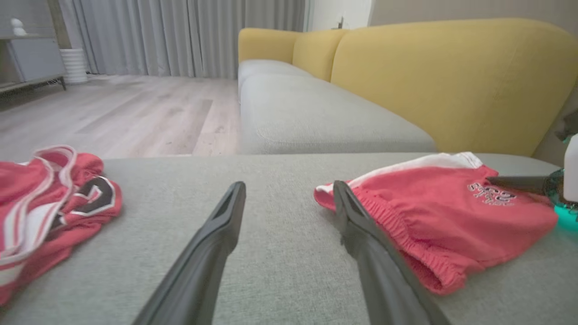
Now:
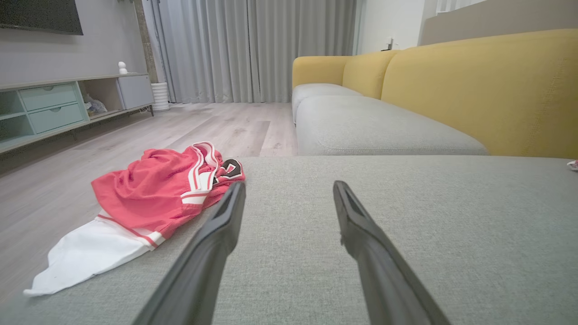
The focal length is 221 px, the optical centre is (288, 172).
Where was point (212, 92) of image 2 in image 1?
[144, 62]
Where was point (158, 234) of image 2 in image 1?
out of view
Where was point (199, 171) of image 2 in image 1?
[32, 205]
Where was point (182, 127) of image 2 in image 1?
[102, 104]
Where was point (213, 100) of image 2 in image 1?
[145, 72]
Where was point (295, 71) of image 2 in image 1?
[241, 44]
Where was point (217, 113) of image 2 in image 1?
[150, 89]
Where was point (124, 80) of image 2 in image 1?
[19, 44]
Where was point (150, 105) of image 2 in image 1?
[60, 77]
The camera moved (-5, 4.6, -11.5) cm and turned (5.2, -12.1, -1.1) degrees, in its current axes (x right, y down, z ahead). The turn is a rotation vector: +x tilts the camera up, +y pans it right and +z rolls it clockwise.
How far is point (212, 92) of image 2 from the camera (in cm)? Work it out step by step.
Same point in image 1: (144, 62)
Lens distortion: small
Corrected for the turn = (144, 62) rotated by (-5.2, 12.1, 1.1) degrees = (209, 94)
Disparity in x = 209 - 212 = -3 px, too small to triangulate
Depth ≈ 363.5 cm
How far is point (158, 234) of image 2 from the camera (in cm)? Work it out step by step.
Same point in image 1: out of view, so can't triangulate
Depth ≈ 23.2 cm
